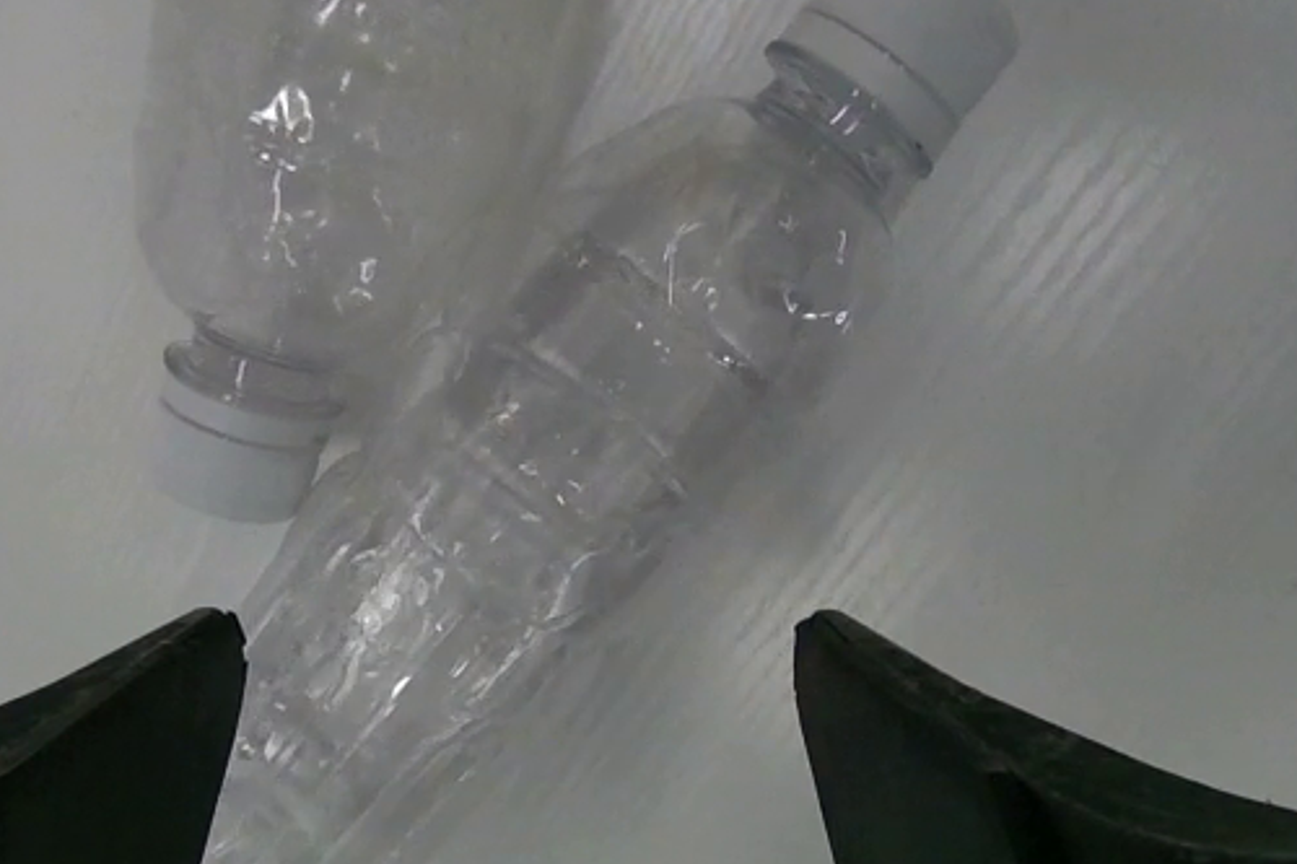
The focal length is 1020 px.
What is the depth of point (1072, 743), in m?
0.09
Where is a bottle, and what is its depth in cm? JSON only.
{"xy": [688, 289], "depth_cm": 19.8}
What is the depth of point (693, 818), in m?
0.23
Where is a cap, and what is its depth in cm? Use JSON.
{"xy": [901, 22], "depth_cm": 18.0}
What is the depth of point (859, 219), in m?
0.19
